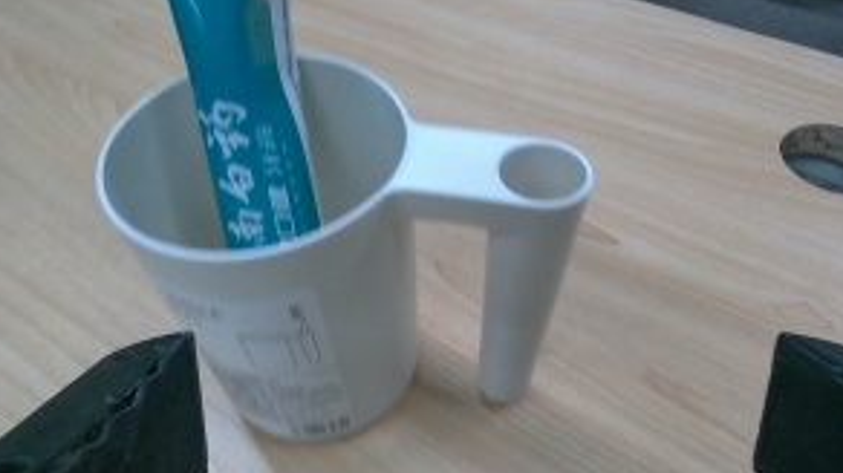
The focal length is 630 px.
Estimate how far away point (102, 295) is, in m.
0.251
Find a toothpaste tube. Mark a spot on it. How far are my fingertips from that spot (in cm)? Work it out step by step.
Where the fingertips would meet: at (475, 353), depth ≈ 11.2 cm
Toothpaste tube: at (241, 102), depth ≈ 14.3 cm
Forward = object depth − fingertip depth = 14.3 − 11.2 = 3.1 cm
Right of the fingertips ≈ -5.1 cm
Down from the fingertips ≈ -5.6 cm
Straight-line distance = √(forward² + right² + down²) = √(3.1² + (-5.1)² + (-5.6)²) = 8.2 cm
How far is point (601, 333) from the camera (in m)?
0.230
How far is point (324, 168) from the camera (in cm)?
19.7
